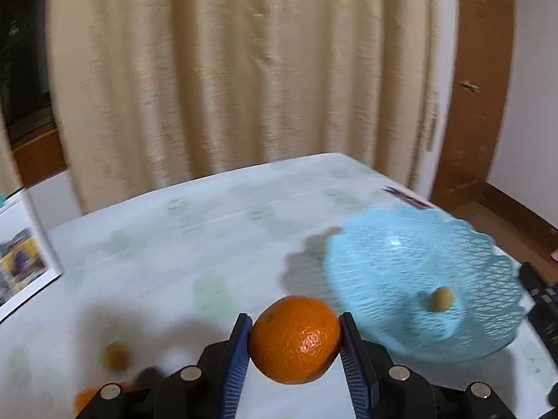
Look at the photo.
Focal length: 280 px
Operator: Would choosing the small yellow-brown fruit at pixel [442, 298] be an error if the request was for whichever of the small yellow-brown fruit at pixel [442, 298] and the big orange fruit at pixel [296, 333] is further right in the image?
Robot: no
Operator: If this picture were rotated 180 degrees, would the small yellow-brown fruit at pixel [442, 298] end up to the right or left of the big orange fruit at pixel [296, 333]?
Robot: left
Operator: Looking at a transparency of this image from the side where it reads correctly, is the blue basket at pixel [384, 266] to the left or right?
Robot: right
